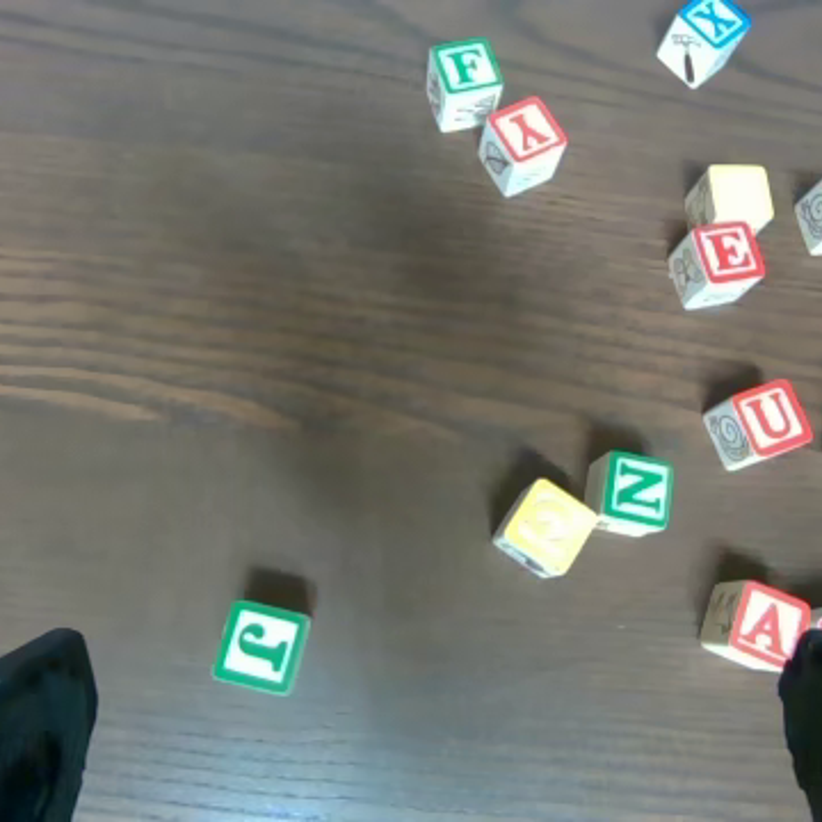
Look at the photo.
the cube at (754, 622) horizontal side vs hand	right
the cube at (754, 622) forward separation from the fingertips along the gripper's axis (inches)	6.5
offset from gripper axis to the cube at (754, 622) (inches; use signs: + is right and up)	5.2, -5.5
